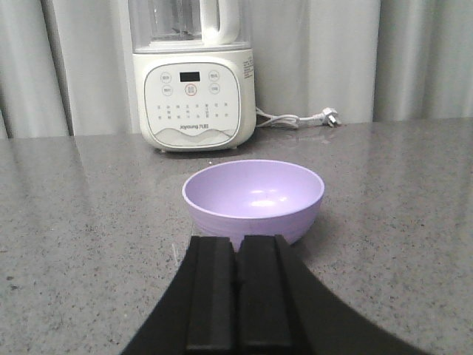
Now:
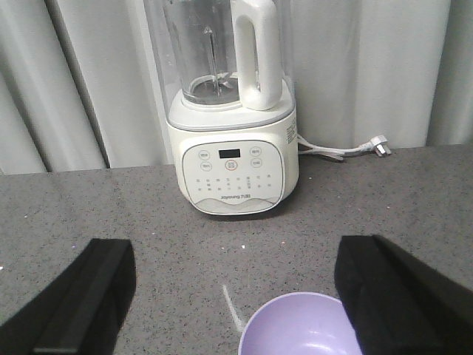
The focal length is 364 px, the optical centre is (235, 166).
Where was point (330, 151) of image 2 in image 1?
[286, 118]
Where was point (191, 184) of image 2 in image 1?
[151, 111]
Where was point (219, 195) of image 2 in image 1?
[178, 124]
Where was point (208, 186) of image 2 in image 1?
[168, 114]
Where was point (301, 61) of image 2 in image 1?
[260, 33]
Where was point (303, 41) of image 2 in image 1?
[261, 15]
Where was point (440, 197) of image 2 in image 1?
[384, 144]
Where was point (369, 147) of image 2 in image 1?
[322, 117]
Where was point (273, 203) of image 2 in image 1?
[230, 136]
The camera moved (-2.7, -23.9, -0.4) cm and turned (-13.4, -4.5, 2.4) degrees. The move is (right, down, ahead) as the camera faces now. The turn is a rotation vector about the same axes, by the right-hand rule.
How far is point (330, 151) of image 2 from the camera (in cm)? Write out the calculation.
In image 1: (286, 118)
Lens distortion: small
Without the rotation = (286, 118) rotated by (13.4, 4.5, -2.4) degrees = (316, 23)
Parallax in y = 23 - 151 = -128 px
Pixels from centre = 23 - 166 = -143 px
Depth = (focal length × move down - pixels from centre × move ahead) / parallax = (364 × (-23.9) - (-143) × (-0.4)) / (-128) = (-8699.6 - 57.2) / (-128) = -8756.8 / (-128) = 68.4 cm
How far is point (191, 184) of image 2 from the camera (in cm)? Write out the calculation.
In image 1: (151, 111)
Lens distortion: small
Without the rotation = (151, 111) rotated by (13.4, 4.5, -2.4) degrees = (172, 24)
Parallax in y = 24 - 184 = -160 px
Pixels from centre = 24 - 166 = -142 px
Depth = (focal length × move down - pixels from centre × move ahead) / parallax = (364 × (-23.9) - (-142) × (-0.4)) / (-160) = (-8699.6 - 56.8) / (-160) = -8756.4 / (-160) = 54.7 cm
